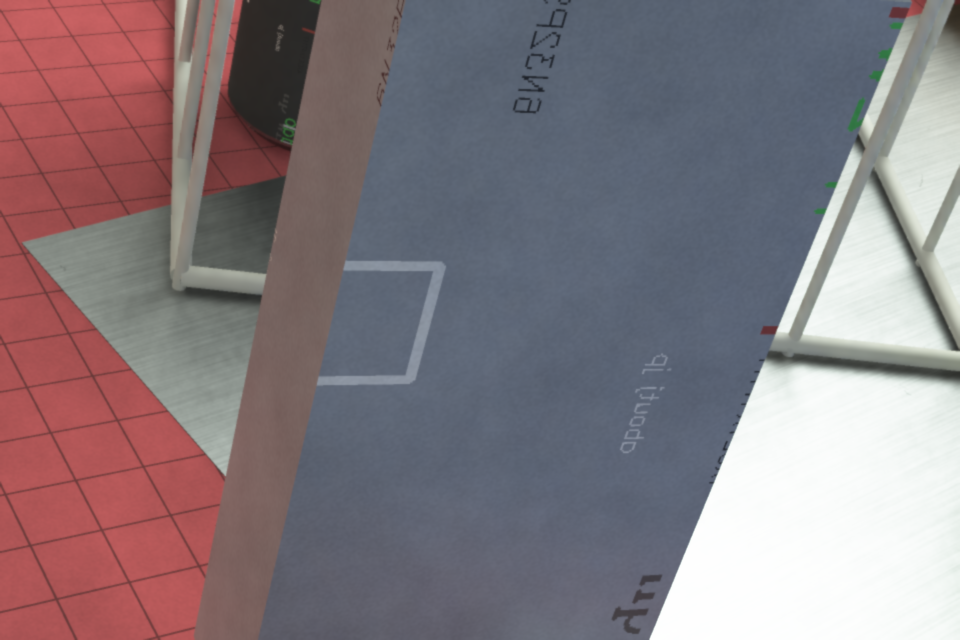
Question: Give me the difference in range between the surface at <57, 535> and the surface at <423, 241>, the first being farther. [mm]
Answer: Roughly 117 mm.

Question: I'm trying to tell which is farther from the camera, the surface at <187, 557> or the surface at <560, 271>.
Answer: The surface at <187, 557> is deeper.

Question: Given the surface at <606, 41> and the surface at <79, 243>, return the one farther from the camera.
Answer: That would be the surface at <79, 243>.

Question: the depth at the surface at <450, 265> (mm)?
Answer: Roughly 308 mm.

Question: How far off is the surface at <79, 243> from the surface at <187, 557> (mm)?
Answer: About 112 mm, straight-line.

